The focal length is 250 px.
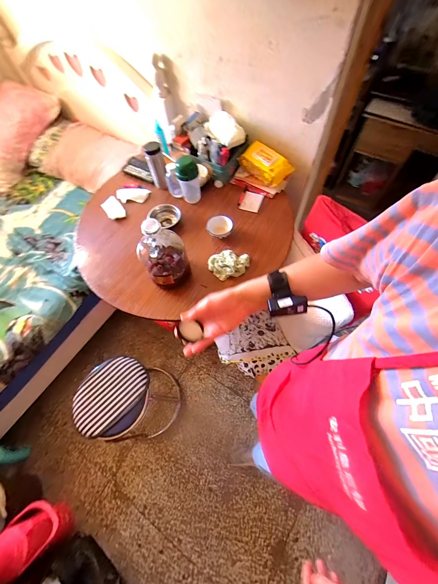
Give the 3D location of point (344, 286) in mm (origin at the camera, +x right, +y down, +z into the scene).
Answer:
(230, -10, 454)

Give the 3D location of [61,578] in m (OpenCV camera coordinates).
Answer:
(-0.608, 1.109, 0.961)

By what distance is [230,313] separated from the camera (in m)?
0.491

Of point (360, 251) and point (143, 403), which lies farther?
point (143, 403)

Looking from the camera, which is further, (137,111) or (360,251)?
(137,111)

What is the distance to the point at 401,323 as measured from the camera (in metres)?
0.226

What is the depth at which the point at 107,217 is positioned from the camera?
1.013 meters

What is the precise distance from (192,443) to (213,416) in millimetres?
173

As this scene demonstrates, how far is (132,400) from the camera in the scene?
1002mm

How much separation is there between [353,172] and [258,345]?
2.132 m

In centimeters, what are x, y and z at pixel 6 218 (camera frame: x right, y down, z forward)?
(-120.3, -41.5, 140.6)

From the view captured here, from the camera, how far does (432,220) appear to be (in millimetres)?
203

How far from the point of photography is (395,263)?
9.49 inches

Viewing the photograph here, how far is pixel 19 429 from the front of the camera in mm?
1271

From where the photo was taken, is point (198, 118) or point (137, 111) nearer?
point (198, 118)

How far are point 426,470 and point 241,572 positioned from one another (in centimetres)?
139.3

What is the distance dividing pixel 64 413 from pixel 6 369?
46.2 cm

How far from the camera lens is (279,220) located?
1.030 metres

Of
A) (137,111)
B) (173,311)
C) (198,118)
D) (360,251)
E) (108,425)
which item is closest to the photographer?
(360,251)

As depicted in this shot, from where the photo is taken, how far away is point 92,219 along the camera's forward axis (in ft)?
3.311

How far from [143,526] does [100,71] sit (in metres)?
2.187

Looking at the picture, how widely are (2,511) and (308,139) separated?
1.971m

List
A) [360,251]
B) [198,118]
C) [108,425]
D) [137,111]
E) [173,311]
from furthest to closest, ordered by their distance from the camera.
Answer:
[137,111]
[198,118]
[108,425]
[173,311]
[360,251]
